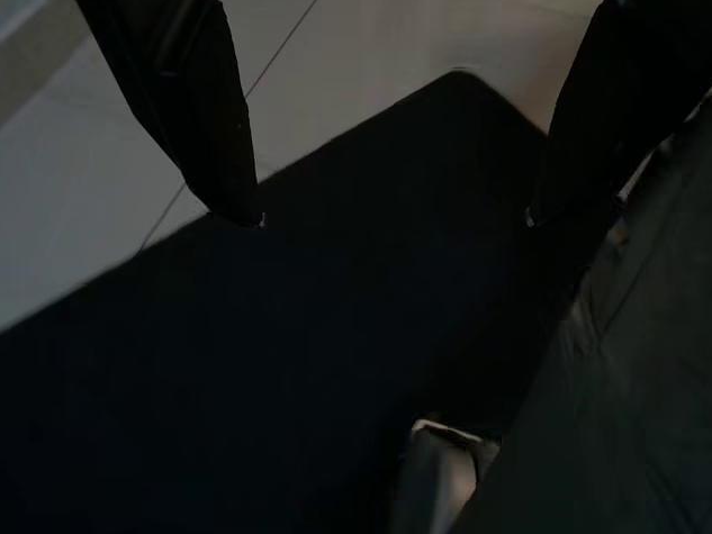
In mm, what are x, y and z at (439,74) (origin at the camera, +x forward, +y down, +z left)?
(885, -387, -168)

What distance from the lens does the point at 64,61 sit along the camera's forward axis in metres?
0.894

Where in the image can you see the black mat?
[278, 356]

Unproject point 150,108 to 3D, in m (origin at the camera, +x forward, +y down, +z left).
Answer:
(0.072, -0.026, 0.033)

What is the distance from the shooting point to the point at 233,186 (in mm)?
94

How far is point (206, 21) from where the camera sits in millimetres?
73

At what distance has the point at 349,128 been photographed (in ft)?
2.706

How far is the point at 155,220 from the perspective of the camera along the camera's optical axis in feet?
2.388

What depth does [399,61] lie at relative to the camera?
90.0 cm

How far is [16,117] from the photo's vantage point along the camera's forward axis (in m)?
0.833

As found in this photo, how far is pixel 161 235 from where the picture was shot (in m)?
0.720
